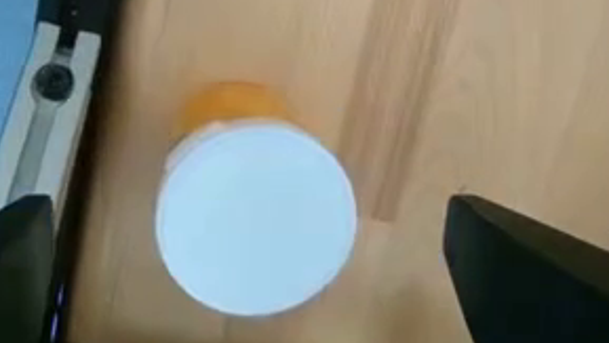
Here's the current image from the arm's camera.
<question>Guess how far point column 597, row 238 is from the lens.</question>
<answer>Relative to the camera, point column 597, row 238 sits at a depth of 24.2 cm.</answer>
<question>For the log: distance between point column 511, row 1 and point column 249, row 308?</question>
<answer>Point column 511, row 1 and point column 249, row 308 sit about 12.3 cm from each other.</answer>
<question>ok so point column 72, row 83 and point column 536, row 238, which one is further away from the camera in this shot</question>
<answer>Measured from the camera, the farther of point column 72, row 83 and point column 536, row 238 is point column 72, row 83.</answer>
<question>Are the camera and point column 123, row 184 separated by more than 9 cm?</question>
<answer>yes</answer>
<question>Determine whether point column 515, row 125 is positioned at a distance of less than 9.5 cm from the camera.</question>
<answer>no</answer>
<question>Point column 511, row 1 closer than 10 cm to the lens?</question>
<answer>no</answer>
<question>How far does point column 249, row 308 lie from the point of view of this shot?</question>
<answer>Point column 249, row 308 sits 15.5 cm from the camera.</answer>
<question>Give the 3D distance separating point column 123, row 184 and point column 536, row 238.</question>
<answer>Measured in 3D, the distance from point column 123, row 184 to point column 536, row 238 is 14.6 cm.</answer>
